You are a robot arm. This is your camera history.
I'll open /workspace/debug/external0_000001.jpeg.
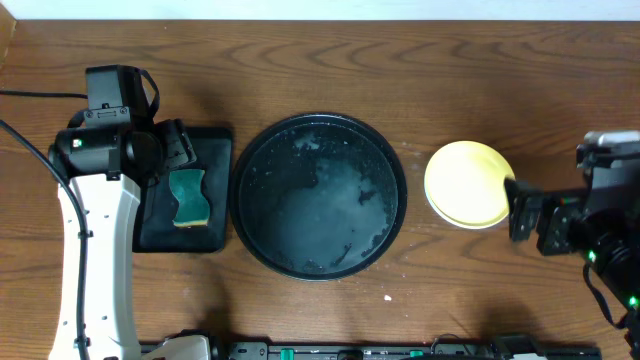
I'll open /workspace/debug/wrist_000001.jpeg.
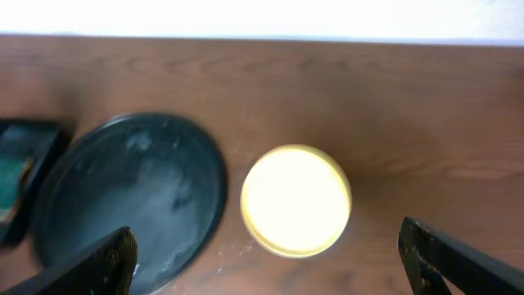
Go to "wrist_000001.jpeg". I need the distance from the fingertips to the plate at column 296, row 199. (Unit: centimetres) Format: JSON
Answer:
{"estimate_cm": 39}
